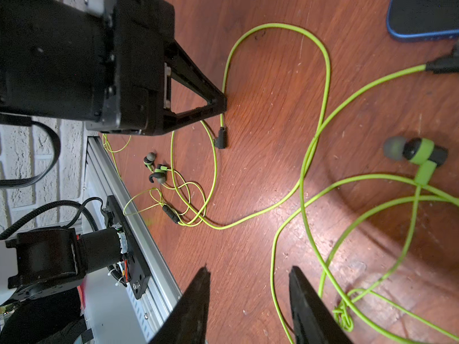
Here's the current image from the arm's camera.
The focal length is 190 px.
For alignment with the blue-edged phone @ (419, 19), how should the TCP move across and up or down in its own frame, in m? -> Right by 0.080m, up by 0.106m.
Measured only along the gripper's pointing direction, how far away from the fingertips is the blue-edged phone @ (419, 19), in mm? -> 50mm.
